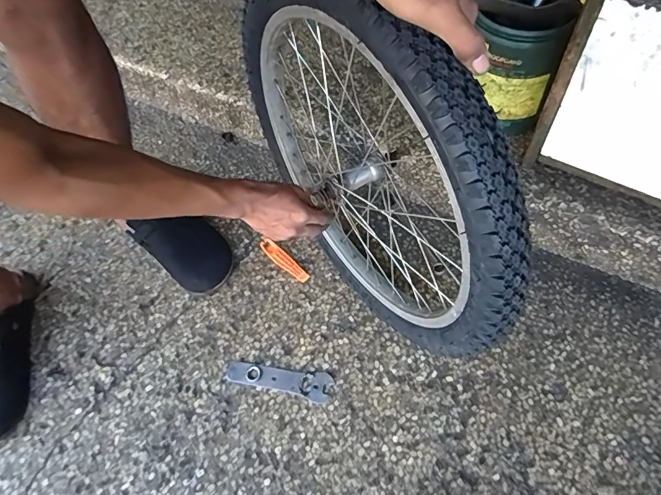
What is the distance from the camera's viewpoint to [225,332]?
0.725m

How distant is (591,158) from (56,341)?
34.82 inches

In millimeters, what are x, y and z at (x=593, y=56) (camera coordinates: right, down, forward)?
(319, -232, 476)

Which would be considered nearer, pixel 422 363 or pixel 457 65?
pixel 457 65

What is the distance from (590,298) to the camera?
0.672 metres

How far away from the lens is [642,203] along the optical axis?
618mm

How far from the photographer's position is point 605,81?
495 mm

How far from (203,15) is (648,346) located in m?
1.126

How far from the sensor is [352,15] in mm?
326

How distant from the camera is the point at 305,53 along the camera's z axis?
2.934 feet

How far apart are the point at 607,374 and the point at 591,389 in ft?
0.122

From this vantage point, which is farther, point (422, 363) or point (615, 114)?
point (422, 363)

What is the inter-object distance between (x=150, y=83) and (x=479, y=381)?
0.893 metres

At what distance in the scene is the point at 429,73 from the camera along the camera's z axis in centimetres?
29.4

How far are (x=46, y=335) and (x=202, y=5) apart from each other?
31.50 inches

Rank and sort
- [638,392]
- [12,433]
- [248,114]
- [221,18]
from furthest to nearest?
[221,18]
[248,114]
[12,433]
[638,392]

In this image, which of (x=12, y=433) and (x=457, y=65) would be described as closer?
(x=457, y=65)

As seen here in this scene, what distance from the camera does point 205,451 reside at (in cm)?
63.8

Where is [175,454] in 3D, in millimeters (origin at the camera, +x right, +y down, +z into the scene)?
(-213, 284, 642)

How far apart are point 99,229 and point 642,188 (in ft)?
3.047

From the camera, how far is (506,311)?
0.375m

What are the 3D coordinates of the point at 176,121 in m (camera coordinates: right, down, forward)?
(-0.346, -0.291, 0.983)

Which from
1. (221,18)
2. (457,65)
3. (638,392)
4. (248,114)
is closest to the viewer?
(457,65)
